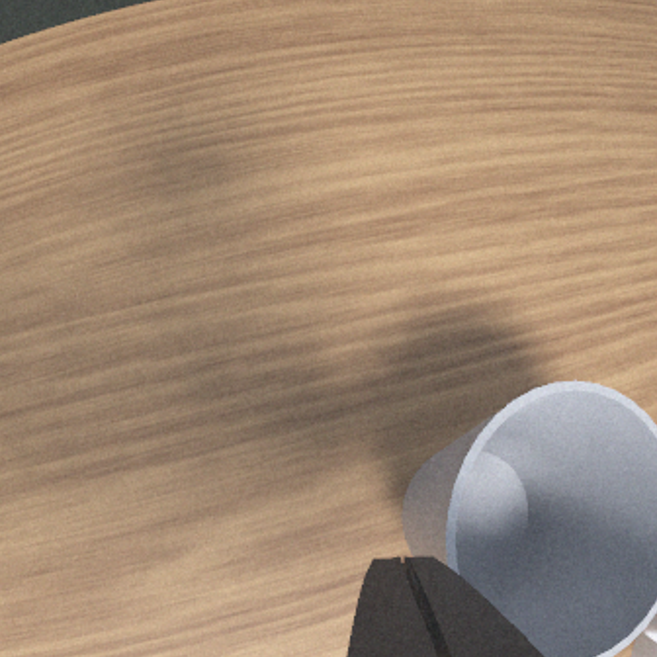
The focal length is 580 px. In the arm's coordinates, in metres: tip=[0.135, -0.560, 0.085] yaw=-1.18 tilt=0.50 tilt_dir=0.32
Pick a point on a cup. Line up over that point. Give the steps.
Cup: pixel (558, 519)
Going straight down, the gripper lands at: (339, 533)
Error right in the image ≈ 0.092 m
Error up in the image ≈ 0.003 m
Image right, in the arm's axes = (cos(yaw), sin(yaw)) = (cos(-1.18), sin(-1.18)) = (0.381, -0.925)
Image up, in the arm's axes = (-sin(yaw), cos(yaw)) = (0.925, 0.381)
Move = error right · image right + error up · image up = 0.092 · (0.381, -0.925) + 0.003 · (0.925, 0.381) = (0.038, -0.084) m
Target = tip + move = (0.135, -0.560) + (0.038, -0.084) = (0.173, -0.644) m
Length of the move = √(0.038² + (-0.084)²) = 0.092 m
Already lined up (within 0.02 m)? 0.092 ≥ 0.02, so no
